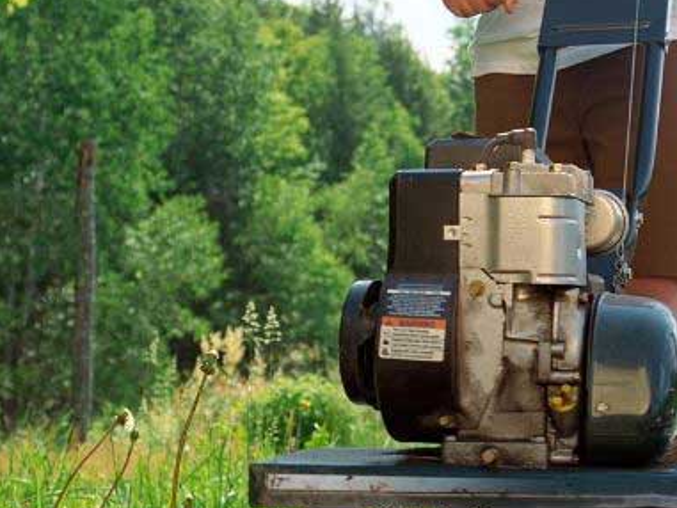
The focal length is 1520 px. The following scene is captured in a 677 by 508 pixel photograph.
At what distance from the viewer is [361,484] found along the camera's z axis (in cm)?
209

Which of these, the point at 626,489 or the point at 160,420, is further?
the point at 160,420

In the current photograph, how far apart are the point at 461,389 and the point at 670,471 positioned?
0.35 metres

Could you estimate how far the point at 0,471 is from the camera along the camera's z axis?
5.49m

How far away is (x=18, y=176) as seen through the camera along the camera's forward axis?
96.9 feet

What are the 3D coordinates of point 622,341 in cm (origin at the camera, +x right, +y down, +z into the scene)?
(42, 13, 222)

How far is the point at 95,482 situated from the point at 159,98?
2828 centimetres

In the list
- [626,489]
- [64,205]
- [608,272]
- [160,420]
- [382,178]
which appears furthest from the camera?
[382,178]

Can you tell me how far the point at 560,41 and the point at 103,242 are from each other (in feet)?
91.4

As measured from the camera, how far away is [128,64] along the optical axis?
3067 cm

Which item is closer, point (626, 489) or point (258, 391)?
point (626, 489)

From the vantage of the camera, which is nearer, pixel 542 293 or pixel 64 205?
pixel 542 293

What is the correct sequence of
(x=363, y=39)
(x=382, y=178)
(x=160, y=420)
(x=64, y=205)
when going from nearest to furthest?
1. (x=160, y=420)
2. (x=64, y=205)
3. (x=382, y=178)
4. (x=363, y=39)

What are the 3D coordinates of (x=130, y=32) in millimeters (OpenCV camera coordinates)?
(-4207, -4487, 31383)

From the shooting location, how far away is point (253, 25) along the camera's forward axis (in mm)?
40417

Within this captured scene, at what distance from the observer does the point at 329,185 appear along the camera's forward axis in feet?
171

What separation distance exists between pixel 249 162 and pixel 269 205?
46.0 inches

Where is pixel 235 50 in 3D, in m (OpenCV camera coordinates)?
(-2.54, -5.03, 38.09)

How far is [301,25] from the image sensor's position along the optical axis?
61272 mm

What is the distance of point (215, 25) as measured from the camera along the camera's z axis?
3852cm

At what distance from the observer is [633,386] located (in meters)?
2.20

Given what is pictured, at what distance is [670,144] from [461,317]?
992mm

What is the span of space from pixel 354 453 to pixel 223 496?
2155 millimetres
